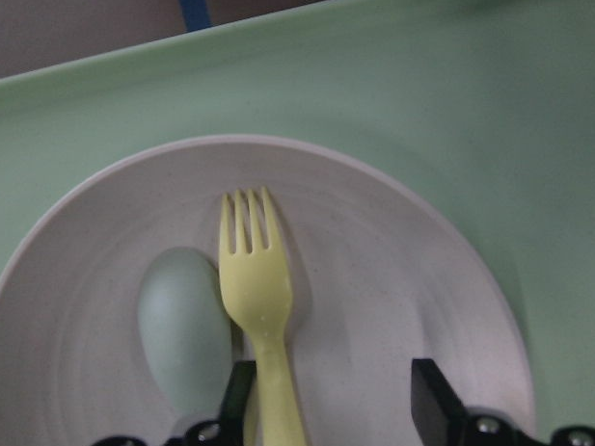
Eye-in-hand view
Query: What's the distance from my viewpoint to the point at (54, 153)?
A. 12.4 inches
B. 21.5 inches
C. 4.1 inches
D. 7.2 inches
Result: D
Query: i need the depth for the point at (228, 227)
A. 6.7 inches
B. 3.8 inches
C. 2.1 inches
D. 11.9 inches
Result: A
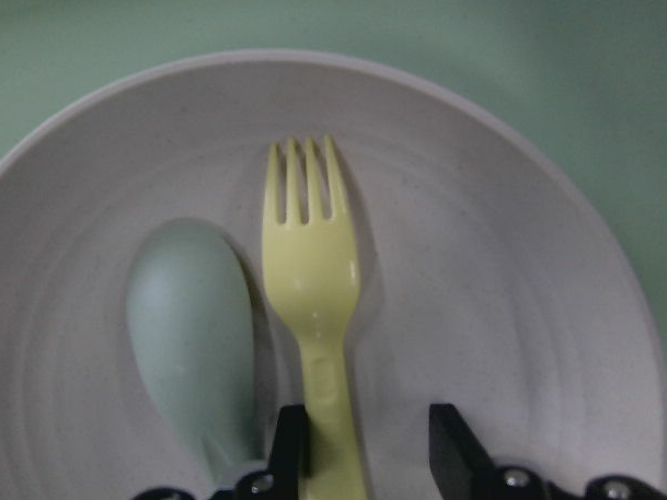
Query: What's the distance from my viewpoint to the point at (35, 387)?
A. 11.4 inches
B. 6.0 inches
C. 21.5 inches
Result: B
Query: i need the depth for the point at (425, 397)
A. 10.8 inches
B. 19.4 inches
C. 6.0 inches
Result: C
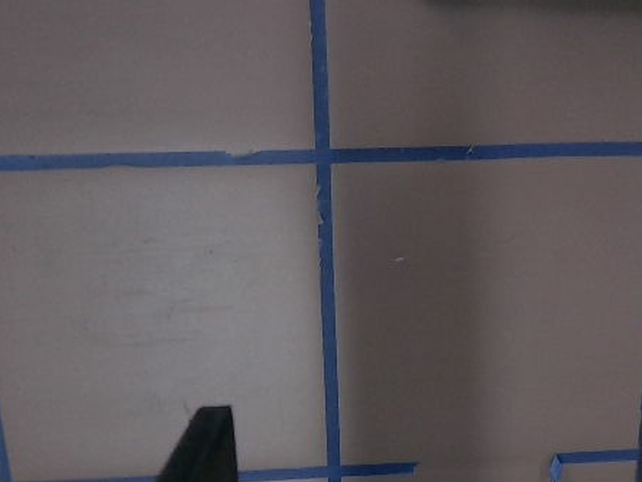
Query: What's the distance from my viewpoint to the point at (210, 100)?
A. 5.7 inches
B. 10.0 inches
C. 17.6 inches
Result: C
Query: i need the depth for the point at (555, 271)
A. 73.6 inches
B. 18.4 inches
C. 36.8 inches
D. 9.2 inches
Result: B
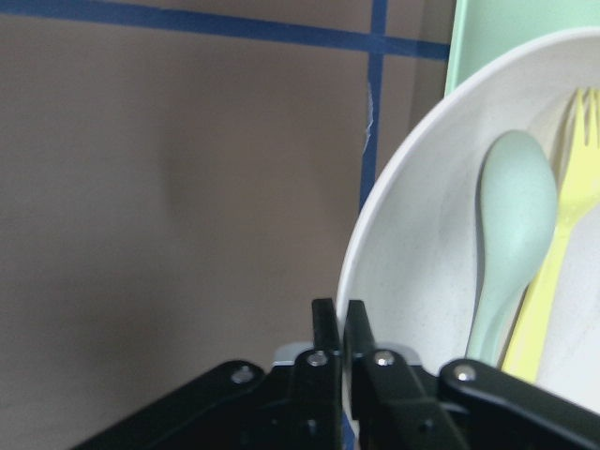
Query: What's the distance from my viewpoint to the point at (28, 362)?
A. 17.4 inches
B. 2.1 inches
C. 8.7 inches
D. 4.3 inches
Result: C
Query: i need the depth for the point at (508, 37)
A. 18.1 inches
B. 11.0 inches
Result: B
